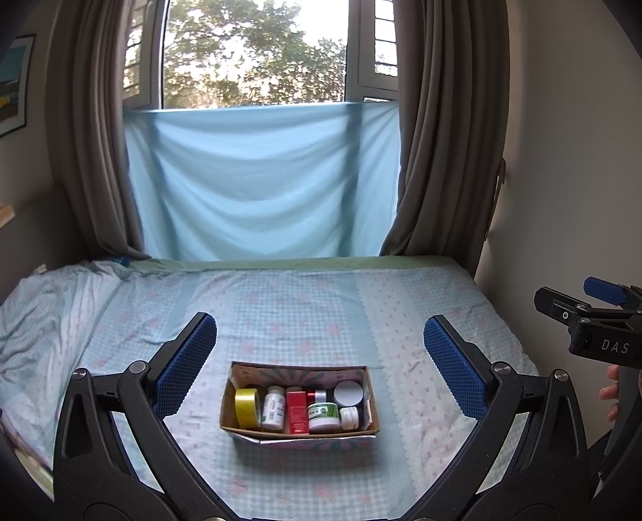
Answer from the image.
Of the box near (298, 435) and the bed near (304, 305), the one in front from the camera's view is the box.
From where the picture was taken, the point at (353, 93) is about 90.1 cm away.
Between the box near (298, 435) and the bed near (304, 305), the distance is 46.4 cm.
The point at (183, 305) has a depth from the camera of 75.1 cm.
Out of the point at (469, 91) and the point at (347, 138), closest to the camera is the point at (469, 91).
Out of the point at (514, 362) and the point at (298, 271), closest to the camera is the point at (514, 362).
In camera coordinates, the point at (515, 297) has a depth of 79.5 cm.
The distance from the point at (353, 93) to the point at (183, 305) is 106.7 cm.
